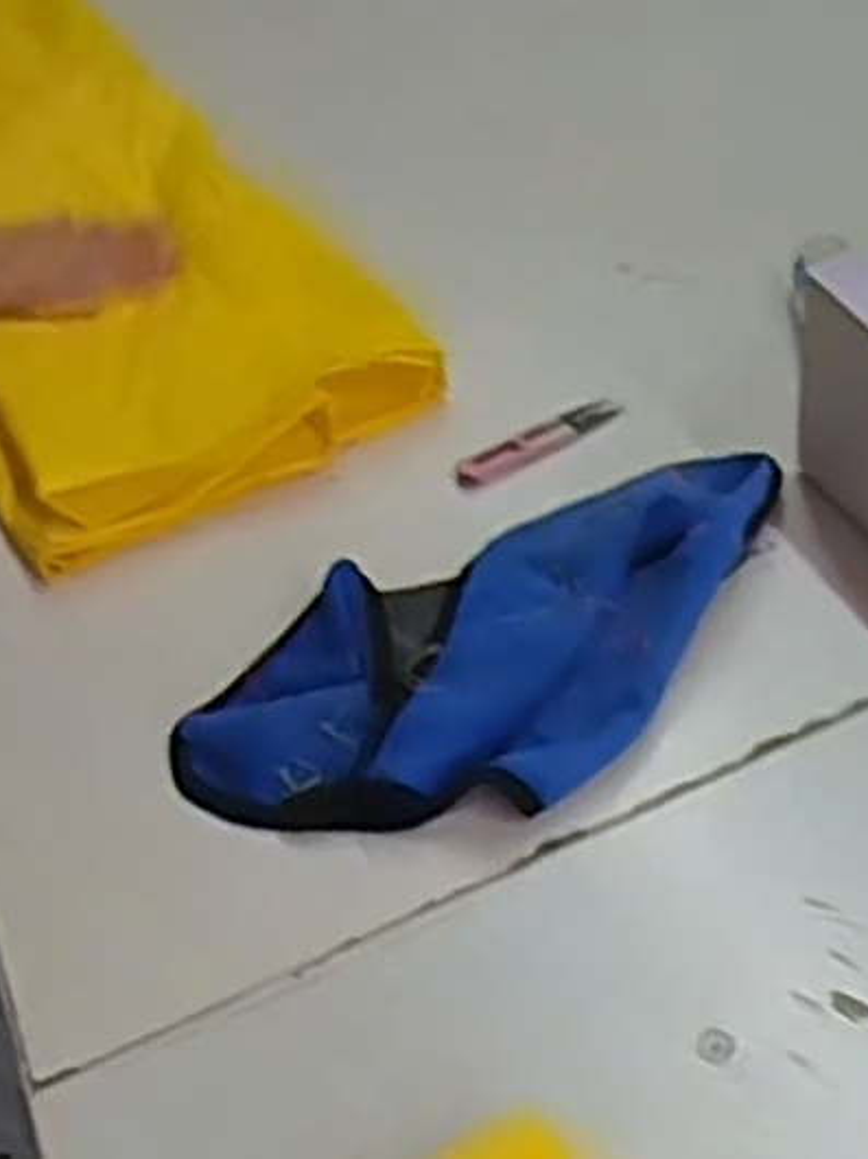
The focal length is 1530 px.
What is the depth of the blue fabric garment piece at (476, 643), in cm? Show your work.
Endpoints: (176, 723), (749, 554)
Physical size: about 27.9 cm
Size in pixels = sqrt((749 - 176)^2 + (723 - 554)^2) = 597 px
Distance from the camera = focal length * physical size / size in pixels = 1530 * 27.9 / 597 = 71.5 cm
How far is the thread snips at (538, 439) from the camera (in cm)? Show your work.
Endpoints: (454, 482), (618, 404)
Physical size: about 10.0 cm
Size in pixels = sqrt((618 - 454)^2 + (482 - 404)^2) = 182 px
Distance from the camera = focal length * physical size / size in pixels = 1530 * 10.0 / 182 = 84.1 cm
